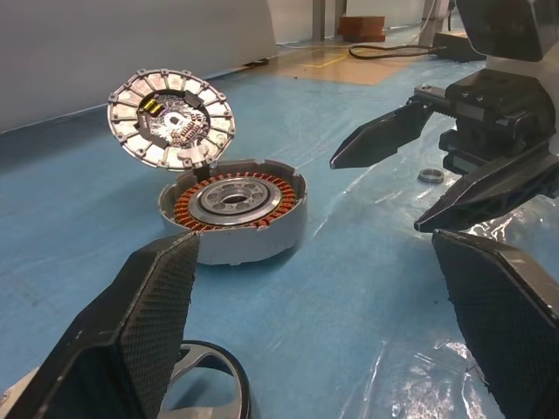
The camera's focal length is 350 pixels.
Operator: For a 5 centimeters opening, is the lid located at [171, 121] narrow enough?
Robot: no
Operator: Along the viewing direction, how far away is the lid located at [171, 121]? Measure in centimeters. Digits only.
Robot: 26
